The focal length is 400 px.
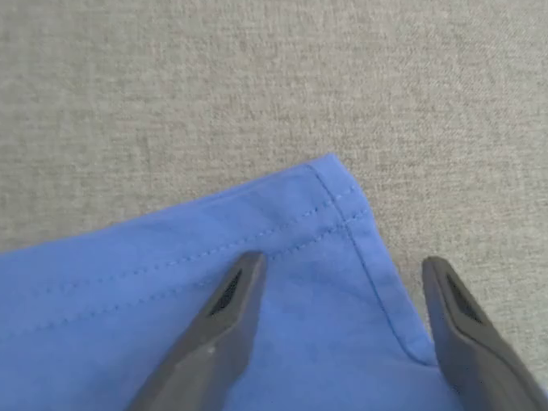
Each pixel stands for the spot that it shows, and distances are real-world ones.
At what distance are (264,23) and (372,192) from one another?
0.181 feet

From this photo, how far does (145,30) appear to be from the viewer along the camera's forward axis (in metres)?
0.110

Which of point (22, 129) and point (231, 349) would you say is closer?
point (231, 349)

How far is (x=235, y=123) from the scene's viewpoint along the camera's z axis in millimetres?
105

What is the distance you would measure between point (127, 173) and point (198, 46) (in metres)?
0.038

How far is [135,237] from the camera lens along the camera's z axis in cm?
9.7

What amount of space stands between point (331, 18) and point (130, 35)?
2.14 inches

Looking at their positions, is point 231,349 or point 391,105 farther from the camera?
point 391,105

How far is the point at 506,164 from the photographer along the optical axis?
0.111 m

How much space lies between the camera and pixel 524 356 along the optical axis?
0.098 m

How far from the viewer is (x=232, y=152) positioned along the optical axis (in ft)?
0.338

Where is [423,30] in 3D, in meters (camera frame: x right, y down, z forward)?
(0.045, -0.053, 0.118)

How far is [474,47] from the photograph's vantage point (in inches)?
4.68

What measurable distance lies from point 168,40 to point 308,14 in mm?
39

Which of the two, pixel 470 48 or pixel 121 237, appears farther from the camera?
pixel 470 48

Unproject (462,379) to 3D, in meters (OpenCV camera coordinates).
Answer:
(0.037, 0.035, 0.074)

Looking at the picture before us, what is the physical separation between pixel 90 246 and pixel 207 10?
69 millimetres

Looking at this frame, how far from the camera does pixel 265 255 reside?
0.103 meters

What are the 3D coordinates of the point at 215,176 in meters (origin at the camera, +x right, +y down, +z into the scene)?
(-0.014, -0.007, 0.101)

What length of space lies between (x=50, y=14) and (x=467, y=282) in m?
0.129

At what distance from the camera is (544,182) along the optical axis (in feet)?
0.364
